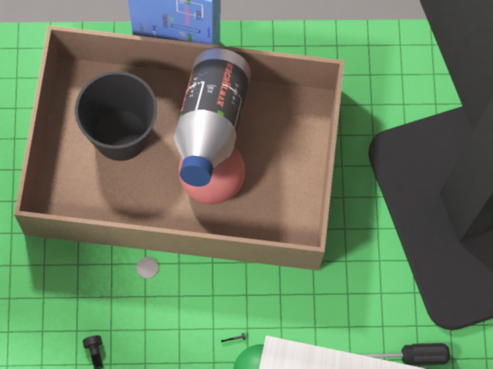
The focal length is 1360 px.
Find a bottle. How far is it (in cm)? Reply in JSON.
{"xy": [211, 113], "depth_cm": 129.0}
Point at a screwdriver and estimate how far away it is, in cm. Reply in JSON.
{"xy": [419, 354], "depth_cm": 132.8}
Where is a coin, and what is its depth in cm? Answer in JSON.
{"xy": [147, 267], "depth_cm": 136.7}
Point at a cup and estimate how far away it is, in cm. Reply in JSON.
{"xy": [116, 114], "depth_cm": 141.0}
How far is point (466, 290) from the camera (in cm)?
135.9
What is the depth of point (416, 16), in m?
2.33
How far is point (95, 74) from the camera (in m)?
1.43
